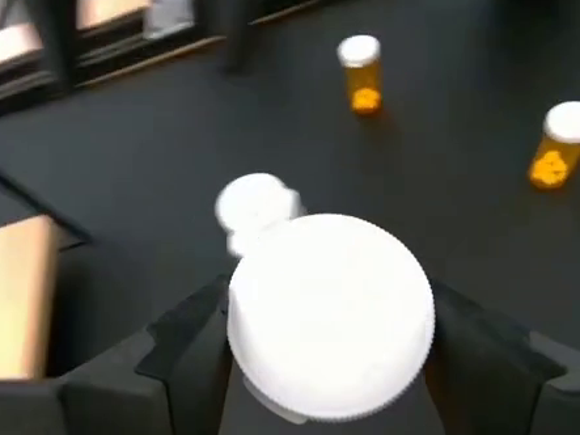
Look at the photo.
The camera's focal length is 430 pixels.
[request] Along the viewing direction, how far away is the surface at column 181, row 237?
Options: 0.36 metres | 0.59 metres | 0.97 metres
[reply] 0.36 metres
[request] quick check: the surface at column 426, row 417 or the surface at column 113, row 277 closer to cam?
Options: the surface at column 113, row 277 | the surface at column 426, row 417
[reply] the surface at column 426, row 417
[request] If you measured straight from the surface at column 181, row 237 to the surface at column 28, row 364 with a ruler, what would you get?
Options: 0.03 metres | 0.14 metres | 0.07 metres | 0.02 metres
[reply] 0.14 metres
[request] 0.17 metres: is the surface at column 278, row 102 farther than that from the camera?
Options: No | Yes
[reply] Yes
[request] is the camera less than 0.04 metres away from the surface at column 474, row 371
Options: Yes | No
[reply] No
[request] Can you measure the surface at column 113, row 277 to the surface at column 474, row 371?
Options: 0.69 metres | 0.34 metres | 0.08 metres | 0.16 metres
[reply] 0.34 metres
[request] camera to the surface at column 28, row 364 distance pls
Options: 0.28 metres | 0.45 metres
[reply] 0.28 metres
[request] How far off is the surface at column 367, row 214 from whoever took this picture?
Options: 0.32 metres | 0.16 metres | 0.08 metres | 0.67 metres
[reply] 0.32 metres
